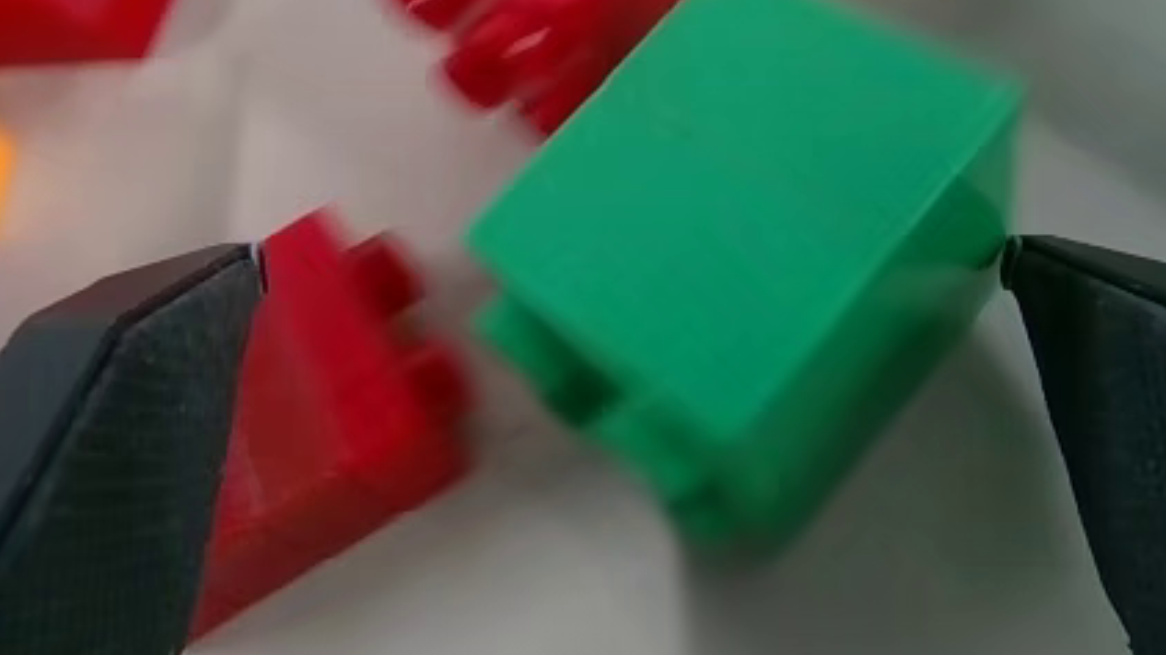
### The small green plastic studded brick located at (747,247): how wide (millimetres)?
It's about 45 mm across.

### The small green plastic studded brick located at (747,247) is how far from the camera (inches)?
I'd estimate 3.4 in.

